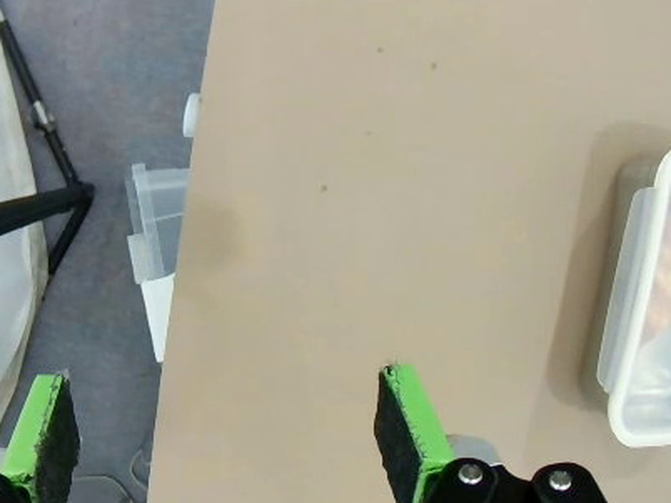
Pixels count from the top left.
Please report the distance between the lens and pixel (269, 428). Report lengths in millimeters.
359 millimeters
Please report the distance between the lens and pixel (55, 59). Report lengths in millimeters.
1108 millimeters
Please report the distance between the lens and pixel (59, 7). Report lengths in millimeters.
1089 millimeters
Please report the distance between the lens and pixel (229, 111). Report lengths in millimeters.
322 millimeters
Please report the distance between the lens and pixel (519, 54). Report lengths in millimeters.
346 millimeters
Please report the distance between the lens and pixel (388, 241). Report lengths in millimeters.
351 millimeters
